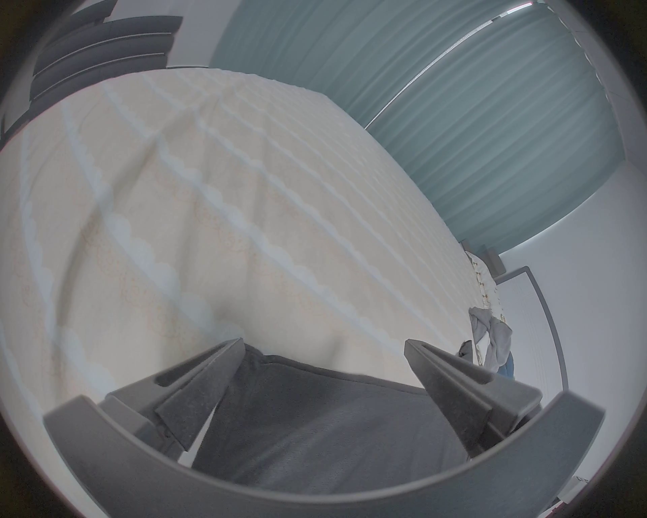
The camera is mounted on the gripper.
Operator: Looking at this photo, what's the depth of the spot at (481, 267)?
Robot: 102.1 cm
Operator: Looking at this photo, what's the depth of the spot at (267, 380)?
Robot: 9.2 cm
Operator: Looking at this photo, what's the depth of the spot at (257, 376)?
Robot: 9.0 cm
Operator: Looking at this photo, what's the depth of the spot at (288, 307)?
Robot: 13.7 cm
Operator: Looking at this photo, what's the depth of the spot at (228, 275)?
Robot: 11.9 cm
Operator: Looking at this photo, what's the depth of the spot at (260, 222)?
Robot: 15.7 cm
